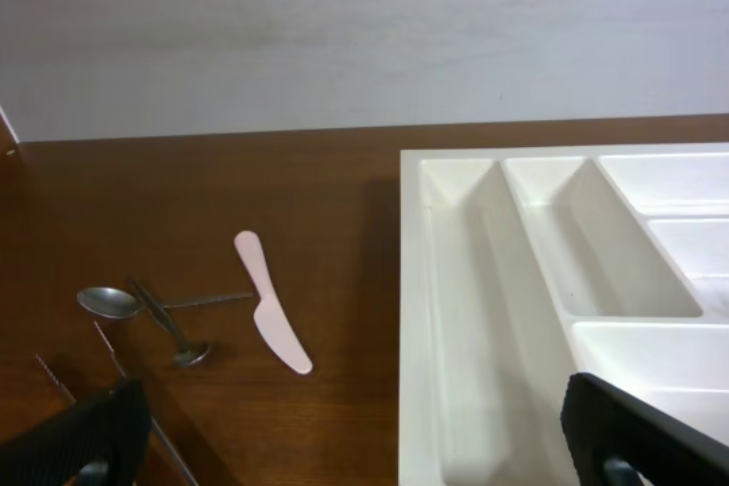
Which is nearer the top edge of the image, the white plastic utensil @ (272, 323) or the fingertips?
The white plastic utensil @ (272, 323) is closer to the top edge than the fingertips.

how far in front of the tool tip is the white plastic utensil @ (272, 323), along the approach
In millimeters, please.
Projected onto the approach axis, the distance from the fingertips to the white plastic utensil @ (272, 323) comes to 193 millimeters.

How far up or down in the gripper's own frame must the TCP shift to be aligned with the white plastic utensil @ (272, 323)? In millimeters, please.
The up/down move of the end effector in its own frame that lines it up with the white plastic utensil @ (272, 323) is 122 millimeters down.

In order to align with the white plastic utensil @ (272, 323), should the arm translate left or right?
Compared with the jaws, the white plastic utensil @ (272, 323) is off to the left.

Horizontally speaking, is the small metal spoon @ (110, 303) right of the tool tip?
no

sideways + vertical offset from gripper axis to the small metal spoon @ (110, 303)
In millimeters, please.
The in-plane displacement from the gripper axis to the small metal spoon @ (110, 303) amounts to 199 millimeters left and 123 millimeters down.

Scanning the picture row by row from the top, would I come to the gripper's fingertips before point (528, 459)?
Yes.

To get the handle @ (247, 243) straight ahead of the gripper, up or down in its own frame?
In gripper coordinates, pointing straight at the handle @ (247, 243) requires the gripper to move down.

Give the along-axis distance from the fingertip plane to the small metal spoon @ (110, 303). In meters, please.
The along-axis distance from the fingertips to the small metal spoon @ (110, 303) works out to 0.220 meters.

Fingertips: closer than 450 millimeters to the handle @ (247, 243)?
yes

